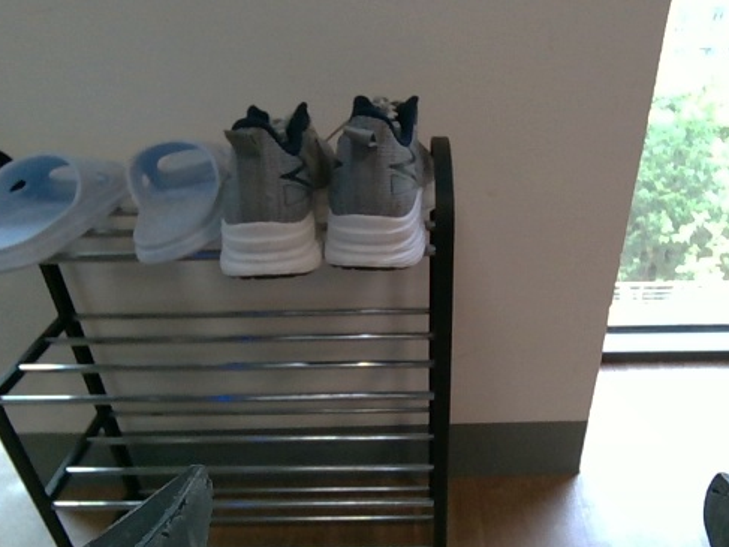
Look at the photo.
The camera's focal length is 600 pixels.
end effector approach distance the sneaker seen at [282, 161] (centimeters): 39.0
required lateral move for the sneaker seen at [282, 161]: left
